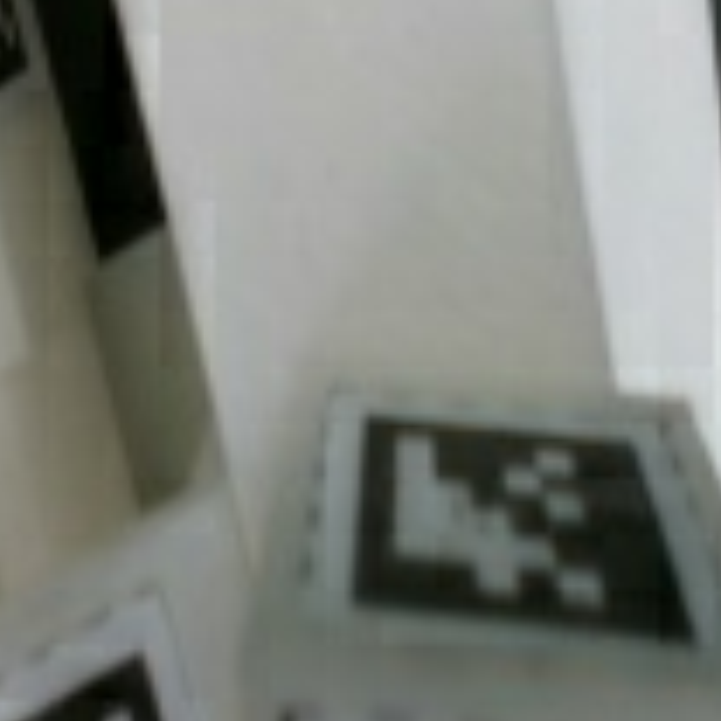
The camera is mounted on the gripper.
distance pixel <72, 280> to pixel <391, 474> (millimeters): 119
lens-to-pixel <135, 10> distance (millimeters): 84
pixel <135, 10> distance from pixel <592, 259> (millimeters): 37
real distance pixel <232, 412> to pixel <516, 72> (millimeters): 27
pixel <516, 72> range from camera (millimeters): 85
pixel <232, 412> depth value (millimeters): 88
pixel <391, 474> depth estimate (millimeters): 71
